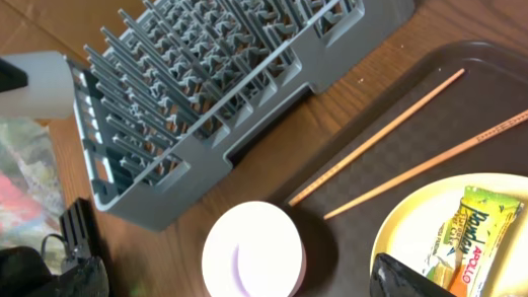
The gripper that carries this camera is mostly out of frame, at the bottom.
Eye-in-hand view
Is the plate near (524, 270) right of the gripper or left of it?
right
Q: how far are the fingertips from the white bowl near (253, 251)?
30.6 cm
